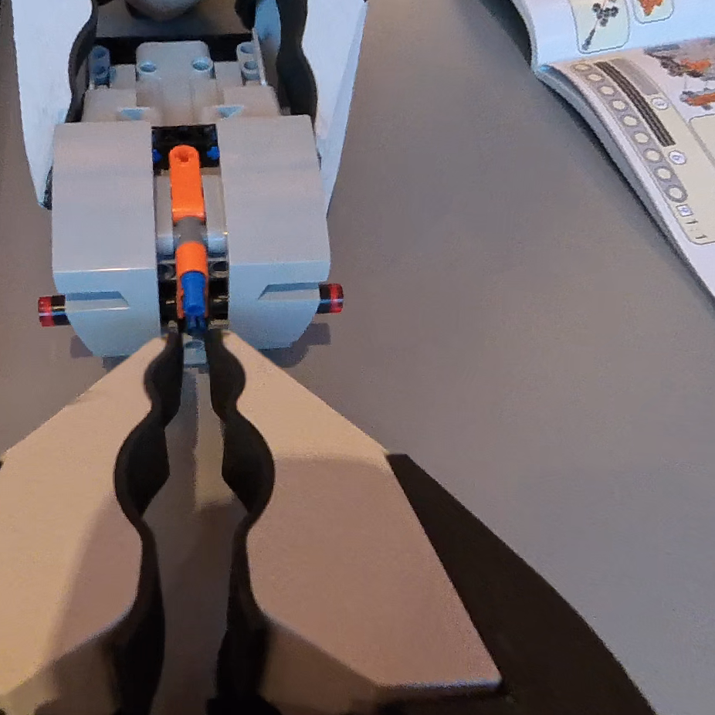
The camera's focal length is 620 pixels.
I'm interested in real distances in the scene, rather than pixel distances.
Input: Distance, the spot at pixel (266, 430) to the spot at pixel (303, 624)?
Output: 37 millimeters.
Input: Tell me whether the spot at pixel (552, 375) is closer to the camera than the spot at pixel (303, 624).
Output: No.
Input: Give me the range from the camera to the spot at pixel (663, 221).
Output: 244 millimeters.
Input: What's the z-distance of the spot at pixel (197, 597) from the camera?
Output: 146 millimeters.
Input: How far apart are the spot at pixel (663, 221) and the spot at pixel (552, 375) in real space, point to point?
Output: 76 millimeters.
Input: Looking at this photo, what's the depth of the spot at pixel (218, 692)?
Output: 137 millimeters.
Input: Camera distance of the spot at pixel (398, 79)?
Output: 268 millimeters.
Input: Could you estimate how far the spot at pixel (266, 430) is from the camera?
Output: 100 millimeters.
